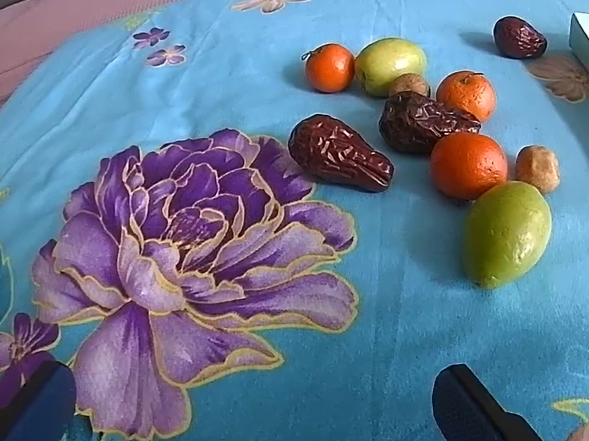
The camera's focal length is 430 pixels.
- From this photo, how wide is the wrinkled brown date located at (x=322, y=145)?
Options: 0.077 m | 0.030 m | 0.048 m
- 0.030 m
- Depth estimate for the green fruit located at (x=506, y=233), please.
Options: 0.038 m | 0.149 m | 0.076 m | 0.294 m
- 0.149 m
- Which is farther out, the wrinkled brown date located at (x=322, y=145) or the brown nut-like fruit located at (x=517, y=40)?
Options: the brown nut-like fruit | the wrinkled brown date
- the brown nut-like fruit
